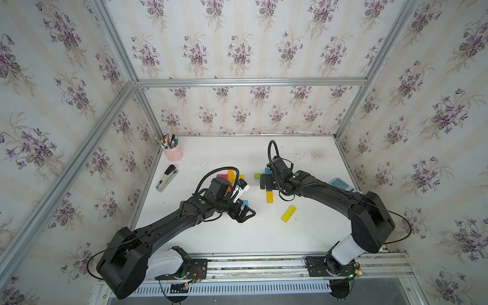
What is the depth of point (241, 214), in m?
0.698
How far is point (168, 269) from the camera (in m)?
0.585
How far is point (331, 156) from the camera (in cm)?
113.7
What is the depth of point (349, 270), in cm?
74.5
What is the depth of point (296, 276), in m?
0.736
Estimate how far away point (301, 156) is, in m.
1.138
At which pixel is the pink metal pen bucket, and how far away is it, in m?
(175, 154), 1.046 m
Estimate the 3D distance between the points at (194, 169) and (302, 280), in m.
0.746
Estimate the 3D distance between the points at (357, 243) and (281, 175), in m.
0.296
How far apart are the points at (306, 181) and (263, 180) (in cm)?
24.2
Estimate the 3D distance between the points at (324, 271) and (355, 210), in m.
0.439
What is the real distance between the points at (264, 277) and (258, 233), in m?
0.165
